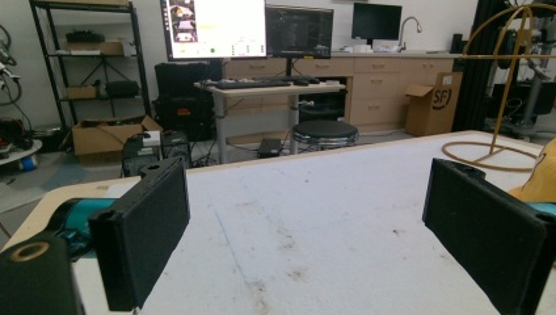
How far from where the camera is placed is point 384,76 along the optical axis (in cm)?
291.0

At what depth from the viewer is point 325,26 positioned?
6.232 feet

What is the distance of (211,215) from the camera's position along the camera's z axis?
1.100ft

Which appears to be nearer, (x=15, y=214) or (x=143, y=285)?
(x=143, y=285)

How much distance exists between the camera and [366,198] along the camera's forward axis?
1.229 feet

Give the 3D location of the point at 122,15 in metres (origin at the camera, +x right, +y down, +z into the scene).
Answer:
(-1.406, -1.287, 2.551)

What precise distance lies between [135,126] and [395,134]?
252.9 cm

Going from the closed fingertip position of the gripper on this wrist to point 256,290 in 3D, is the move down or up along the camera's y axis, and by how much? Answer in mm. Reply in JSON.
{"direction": "down", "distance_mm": 100}

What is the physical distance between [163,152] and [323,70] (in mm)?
1760

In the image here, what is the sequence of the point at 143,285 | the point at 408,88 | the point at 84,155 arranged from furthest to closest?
1. the point at 408,88
2. the point at 84,155
3. the point at 143,285

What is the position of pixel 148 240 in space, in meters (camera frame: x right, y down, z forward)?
(-0.032, 0.021, 0.071)

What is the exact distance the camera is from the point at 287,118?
81.67 inches

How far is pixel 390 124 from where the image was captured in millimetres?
3121

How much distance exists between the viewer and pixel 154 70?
8.990 feet

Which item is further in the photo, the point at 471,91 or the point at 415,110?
the point at 415,110

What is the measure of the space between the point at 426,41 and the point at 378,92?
3.224ft

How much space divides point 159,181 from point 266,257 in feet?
0.682

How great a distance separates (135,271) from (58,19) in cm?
323.9

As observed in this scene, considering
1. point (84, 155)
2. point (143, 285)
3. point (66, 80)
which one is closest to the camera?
point (143, 285)

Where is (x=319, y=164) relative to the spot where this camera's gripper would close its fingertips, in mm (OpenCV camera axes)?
(61, 5, 377)

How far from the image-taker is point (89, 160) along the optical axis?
88.50 inches

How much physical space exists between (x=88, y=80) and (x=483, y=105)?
12.124ft

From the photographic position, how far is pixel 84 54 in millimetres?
2355

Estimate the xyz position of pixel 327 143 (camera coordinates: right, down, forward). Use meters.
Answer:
(0.211, -0.060, 1.232)

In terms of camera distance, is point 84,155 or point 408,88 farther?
point 408,88

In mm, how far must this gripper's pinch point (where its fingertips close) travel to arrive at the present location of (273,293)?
151

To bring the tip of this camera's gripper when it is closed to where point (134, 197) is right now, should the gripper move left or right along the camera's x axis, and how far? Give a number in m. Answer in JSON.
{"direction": "left", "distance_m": 0.044}
